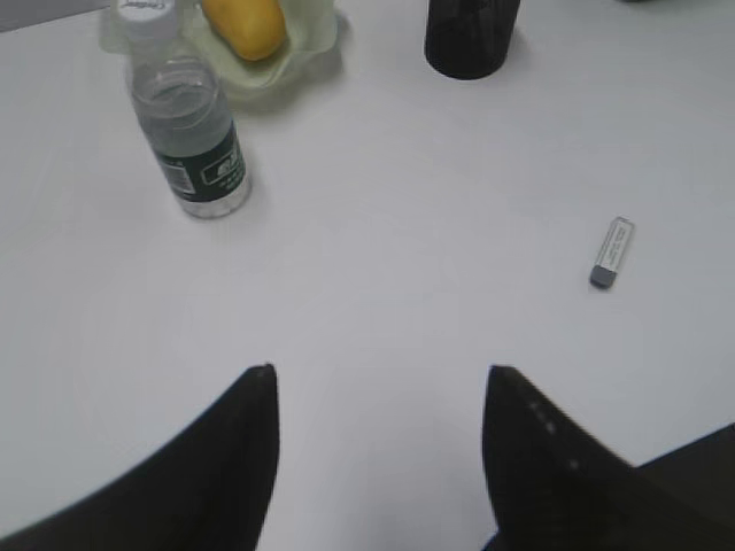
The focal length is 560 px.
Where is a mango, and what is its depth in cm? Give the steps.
Position in the image: (244, 25)
Edge pixels: (214, 30), (285, 30)
Apparent size = 285 − 214 = 71 px
Actual size ≈ 6.6 cm
Depth = focal length × actual size ÷ apparent size = 560 × 6.6 ÷ 71 = 52.1 cm
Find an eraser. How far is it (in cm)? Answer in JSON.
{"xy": [612, 250], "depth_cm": 41.4}
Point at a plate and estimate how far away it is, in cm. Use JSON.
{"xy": [301, 56], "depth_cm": 47.5}
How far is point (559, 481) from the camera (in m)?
0.077
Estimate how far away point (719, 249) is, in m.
0.425
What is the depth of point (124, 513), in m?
0.068
